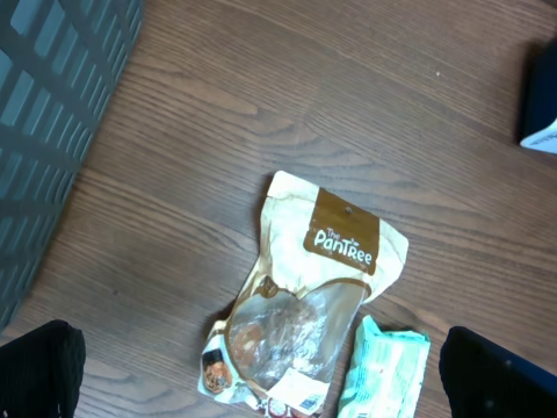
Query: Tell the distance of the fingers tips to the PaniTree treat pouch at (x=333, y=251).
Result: Something like 0.245 m.
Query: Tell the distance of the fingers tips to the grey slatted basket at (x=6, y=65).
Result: Something like 0.163 m.
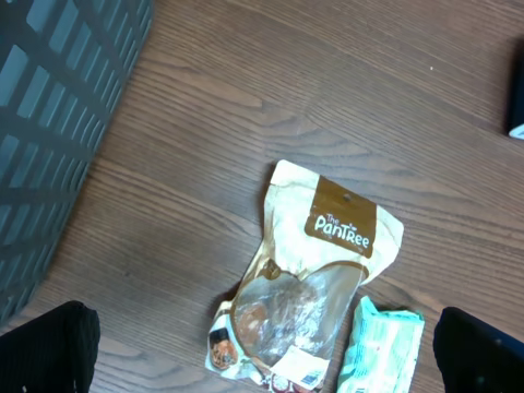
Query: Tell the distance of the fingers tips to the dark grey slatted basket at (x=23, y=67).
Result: Something like 0.163 m.
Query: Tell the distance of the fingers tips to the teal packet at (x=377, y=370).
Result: Something like 0.321 m.
